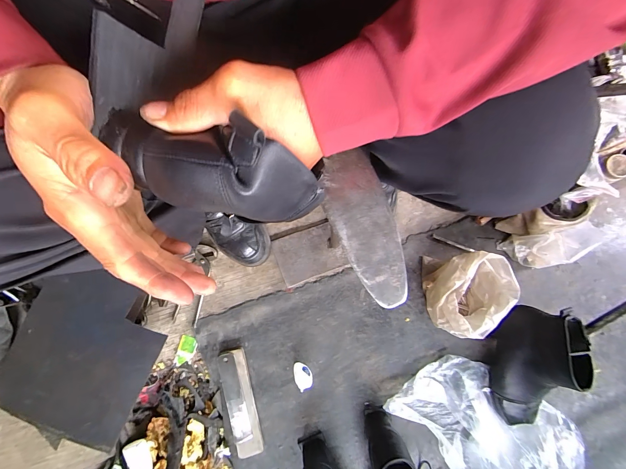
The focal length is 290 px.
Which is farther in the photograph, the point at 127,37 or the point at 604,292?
the point at 604,292

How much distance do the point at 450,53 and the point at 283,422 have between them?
0.597 m

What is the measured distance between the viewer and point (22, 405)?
1.484 feet

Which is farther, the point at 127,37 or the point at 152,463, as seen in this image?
the point at 152,463

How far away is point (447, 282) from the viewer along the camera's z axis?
527 millimetres

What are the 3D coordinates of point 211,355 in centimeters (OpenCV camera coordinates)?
(-19.3, 23.1, 56.2)

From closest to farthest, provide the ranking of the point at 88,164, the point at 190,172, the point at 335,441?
the point at 88,164, the point at 190,172, the point at 335,441

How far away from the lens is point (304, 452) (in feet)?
1.682

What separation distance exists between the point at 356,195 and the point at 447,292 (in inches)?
14.07

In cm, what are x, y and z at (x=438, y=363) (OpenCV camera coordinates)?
(23.0, 23.7, 53.9)

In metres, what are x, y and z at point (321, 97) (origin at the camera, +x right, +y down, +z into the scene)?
(0.005, -0.079, 0.171)

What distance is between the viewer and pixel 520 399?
499 millimetres

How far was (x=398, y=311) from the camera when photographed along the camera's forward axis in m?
0.566

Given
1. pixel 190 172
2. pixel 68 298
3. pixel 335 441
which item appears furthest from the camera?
pixel 335 441

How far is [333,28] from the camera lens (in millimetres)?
276

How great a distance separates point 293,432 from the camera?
0.537m

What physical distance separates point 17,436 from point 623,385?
3.748 feet

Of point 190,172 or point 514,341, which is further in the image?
point 514,341

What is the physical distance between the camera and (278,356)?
0.562m

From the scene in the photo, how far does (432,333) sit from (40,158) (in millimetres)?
599

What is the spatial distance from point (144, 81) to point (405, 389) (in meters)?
0.595

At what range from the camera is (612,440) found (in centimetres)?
52.1

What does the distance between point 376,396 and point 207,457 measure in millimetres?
318
